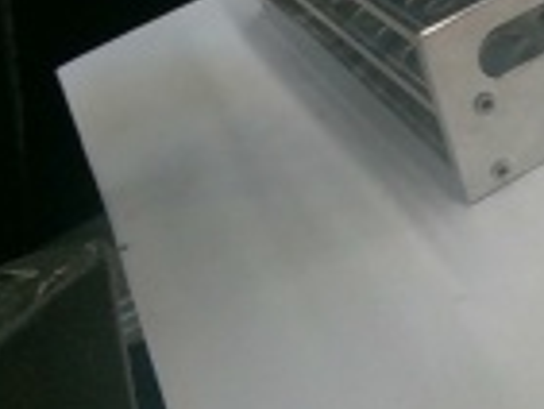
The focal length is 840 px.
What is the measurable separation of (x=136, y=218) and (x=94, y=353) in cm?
31.1

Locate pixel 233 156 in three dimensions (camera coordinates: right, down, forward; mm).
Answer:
(-15, -21, 404)

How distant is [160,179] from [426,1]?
0.562 feet

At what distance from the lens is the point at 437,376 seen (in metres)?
0.260

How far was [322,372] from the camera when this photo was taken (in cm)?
28.2

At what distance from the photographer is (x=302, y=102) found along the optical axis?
416 millimetres

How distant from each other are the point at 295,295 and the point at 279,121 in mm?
119

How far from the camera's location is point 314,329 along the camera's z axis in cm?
29.8

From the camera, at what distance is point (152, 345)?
0.327 metres

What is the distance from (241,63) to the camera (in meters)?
0.467

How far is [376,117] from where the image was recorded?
382mm

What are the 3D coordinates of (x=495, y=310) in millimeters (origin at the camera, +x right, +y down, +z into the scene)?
(74, 35, 269)

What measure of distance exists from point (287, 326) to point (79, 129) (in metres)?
0.218

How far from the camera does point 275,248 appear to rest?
1.117 feet

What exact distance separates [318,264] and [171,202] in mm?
95

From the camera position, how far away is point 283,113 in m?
0.415

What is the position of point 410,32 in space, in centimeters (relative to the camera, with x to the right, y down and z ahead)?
(4.6, -5.7, 27.9)
